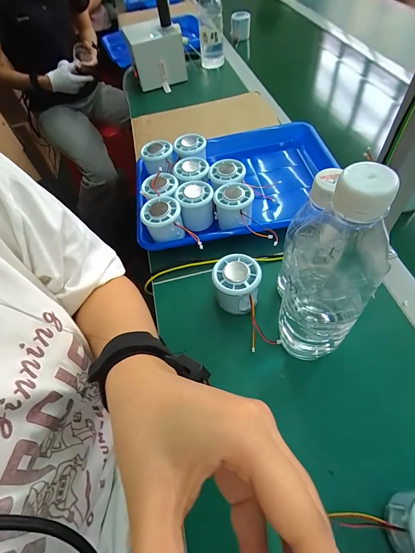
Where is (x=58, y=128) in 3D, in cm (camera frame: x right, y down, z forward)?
(-60.1, -59.6, 116.8)

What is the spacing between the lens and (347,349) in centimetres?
36.4

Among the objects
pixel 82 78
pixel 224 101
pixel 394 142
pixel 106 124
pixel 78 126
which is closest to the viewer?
pixel 394 142

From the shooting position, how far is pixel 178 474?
12.1 cm

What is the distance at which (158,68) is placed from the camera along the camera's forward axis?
2.456ft

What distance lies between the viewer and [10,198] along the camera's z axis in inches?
8.74

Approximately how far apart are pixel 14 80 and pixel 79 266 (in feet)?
3.99

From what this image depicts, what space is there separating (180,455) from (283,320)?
240mm

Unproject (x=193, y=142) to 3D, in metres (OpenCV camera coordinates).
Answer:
(-0.025, -0.235, 0.507)

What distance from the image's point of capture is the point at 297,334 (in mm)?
332

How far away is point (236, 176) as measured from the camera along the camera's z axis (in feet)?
1.42

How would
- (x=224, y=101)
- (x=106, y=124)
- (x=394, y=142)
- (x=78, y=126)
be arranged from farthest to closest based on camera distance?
(x=106, y=124) > (x=78, y=126) > (x=224, y=101) > (x=394, y=142)

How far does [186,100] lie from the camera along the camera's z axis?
0.80 m

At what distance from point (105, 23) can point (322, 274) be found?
1860 millimetres

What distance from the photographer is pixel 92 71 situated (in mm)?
1066

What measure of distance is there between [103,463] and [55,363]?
13.7 cm

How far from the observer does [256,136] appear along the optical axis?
54.6cm

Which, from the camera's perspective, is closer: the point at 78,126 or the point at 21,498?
the point at 21,498

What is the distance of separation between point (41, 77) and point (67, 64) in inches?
4.38

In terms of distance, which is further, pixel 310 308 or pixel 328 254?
pixel 310 308

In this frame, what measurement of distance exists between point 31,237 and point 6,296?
5.9cm

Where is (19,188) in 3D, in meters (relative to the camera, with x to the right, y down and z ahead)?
(-0.150, -0.071, 0.232)
